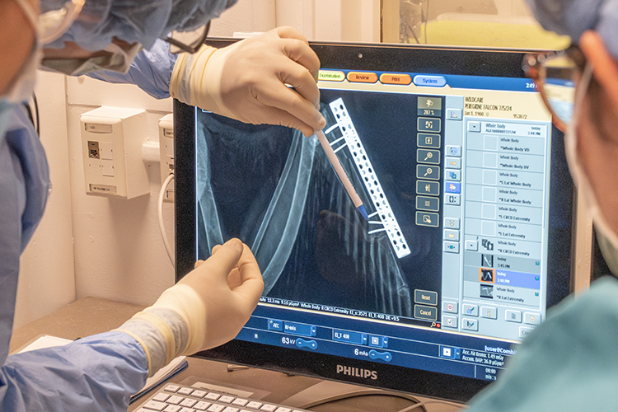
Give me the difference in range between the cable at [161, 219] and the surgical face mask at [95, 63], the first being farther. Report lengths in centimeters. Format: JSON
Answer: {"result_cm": 46.1}
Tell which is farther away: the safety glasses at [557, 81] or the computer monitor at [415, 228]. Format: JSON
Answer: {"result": "computer monitor"}
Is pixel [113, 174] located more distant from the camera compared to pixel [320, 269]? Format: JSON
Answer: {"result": true}
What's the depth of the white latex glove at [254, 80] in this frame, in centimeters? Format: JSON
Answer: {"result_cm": 103.6}
